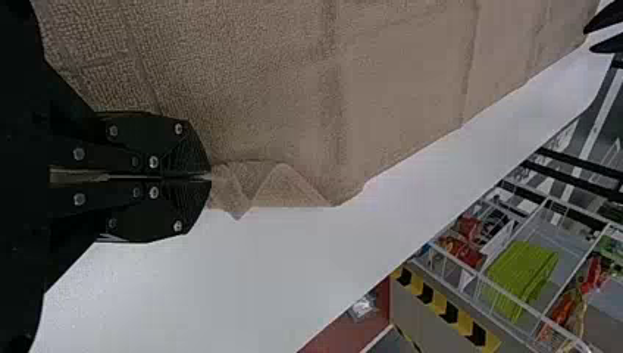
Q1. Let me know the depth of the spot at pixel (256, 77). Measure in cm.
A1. about 25.4 cm

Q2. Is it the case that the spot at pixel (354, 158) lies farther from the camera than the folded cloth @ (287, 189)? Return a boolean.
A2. true

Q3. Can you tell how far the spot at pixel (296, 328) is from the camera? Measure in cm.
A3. about 39.7 cm

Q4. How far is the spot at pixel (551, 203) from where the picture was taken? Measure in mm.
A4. about 1785 mm

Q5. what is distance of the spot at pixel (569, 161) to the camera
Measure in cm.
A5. about 193.9 cm

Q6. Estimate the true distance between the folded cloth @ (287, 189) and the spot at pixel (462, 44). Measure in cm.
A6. about 28.5 cm

